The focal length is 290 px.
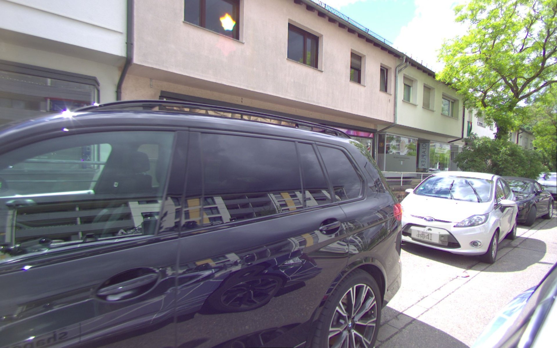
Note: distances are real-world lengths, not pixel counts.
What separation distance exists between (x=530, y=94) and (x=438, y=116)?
5557 mm

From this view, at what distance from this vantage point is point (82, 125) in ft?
3.98

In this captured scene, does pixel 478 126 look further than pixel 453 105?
Yes

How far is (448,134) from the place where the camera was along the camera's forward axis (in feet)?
67.6

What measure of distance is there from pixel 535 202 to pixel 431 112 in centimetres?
937

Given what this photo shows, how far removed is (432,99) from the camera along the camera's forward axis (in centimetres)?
1736

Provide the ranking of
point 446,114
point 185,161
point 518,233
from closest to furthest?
point 185,161 < point 518,233 < point 446,114

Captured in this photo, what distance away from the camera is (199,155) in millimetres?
1727

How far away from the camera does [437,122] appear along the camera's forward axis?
17462mm

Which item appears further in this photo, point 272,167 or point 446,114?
point 446,114

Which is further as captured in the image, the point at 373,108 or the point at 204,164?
the point at 373,108

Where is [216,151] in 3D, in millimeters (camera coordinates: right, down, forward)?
(-329, -104, 1637)

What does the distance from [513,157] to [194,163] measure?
1693 cm

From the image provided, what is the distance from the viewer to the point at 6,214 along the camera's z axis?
210 cm

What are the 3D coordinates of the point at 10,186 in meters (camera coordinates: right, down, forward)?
(-1.19, 0.07, 1.30)

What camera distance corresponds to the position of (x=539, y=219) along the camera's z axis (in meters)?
9.14

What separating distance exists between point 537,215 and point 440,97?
429 inches

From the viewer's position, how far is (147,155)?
7.11ft

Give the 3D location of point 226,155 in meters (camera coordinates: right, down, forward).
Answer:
(-0.27, -0.08, 1.61)

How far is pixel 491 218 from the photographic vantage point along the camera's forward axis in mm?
4698

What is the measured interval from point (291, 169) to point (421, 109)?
53.5 feet

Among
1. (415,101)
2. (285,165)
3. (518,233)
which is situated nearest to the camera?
(285,165)

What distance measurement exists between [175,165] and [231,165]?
1.10 ft
